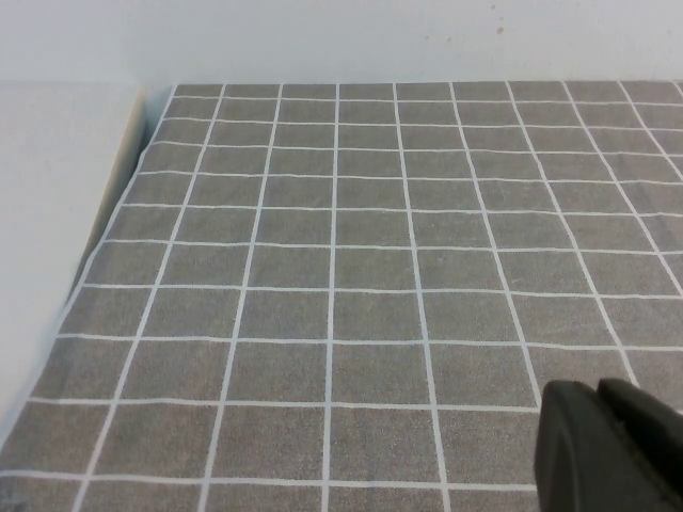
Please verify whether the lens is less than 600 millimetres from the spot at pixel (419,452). yes
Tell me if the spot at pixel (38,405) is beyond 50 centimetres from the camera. no
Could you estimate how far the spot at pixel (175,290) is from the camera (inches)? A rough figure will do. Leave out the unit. 14
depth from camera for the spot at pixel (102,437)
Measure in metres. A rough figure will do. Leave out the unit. 0.28
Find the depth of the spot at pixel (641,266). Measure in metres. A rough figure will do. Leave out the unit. 0.38
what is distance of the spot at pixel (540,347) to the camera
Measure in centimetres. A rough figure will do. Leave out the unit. 33
